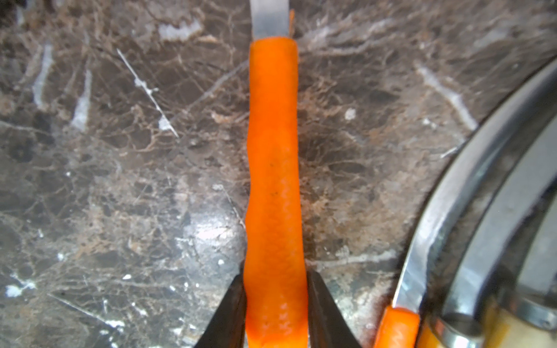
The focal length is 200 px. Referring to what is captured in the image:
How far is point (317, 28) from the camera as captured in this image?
6.8 cm

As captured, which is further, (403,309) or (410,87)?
(403,309)

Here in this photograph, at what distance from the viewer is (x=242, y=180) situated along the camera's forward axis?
8.4cm

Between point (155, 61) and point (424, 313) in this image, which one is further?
point (424, 313)

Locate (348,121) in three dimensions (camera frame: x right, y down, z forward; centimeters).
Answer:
(2.7, -1.9, 7.6)

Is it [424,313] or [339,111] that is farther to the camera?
[424,313]

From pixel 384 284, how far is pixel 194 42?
0.129m

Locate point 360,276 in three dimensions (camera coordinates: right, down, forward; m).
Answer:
(0.040, 0.047, 0.095)

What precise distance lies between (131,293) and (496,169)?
0.179 m

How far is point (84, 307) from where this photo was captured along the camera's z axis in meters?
0.108

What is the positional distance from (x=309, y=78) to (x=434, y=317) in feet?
0.376

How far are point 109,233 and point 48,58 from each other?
71 mm

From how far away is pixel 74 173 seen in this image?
8.6 centimetres

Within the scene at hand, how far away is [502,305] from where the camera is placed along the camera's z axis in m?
0.085

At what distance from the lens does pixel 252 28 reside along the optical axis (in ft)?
0.225

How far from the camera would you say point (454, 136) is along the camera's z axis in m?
0.076

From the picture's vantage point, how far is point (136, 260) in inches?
3.83
